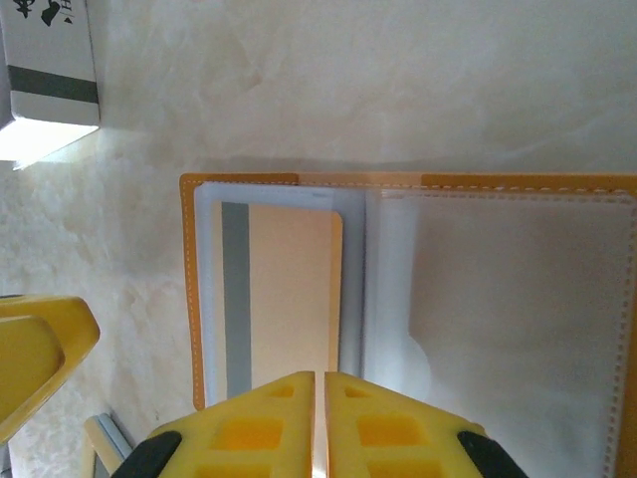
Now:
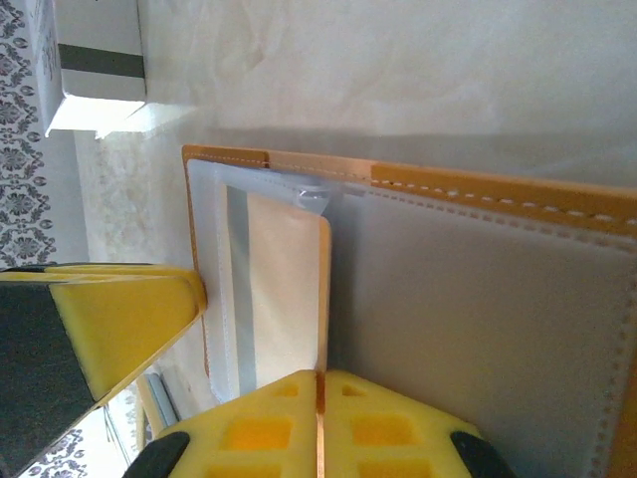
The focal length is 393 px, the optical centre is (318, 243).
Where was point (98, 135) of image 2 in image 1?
[17, 166]
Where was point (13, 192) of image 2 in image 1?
out of view
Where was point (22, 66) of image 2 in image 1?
out of view
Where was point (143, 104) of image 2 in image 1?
[96, 129]
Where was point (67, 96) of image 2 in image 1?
[17, 118]
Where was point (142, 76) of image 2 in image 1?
[96, 101]
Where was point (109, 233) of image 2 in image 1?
[29, 269]
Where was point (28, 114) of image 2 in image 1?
out of view
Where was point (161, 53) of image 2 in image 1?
[125, 79]
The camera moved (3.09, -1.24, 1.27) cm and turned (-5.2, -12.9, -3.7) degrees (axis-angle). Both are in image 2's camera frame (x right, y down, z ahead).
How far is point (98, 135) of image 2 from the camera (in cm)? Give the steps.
Same point in image 1: (17, 166)
Lens distortion: small
Corrected for the turn = (17, 166) rotated by (5.2, 12.9, 3.7) degrees = (139, 126)
Shift in x = 139 - 98 = 41 px
Pixels from centre = 139 - 318 = -179 px
Depth = (focal length · move right - pixels from centre · move ahead) / shift = (393 · 3.09 - (-179) · 1.27) / 41 = (1214.37 - (-227.33)) / 41 = 1441.7 / 41 = 35.2 cm
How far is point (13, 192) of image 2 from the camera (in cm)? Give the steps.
Same point in image 1: out of view, so can't triangulate
Depth ≈ 51.7 cm
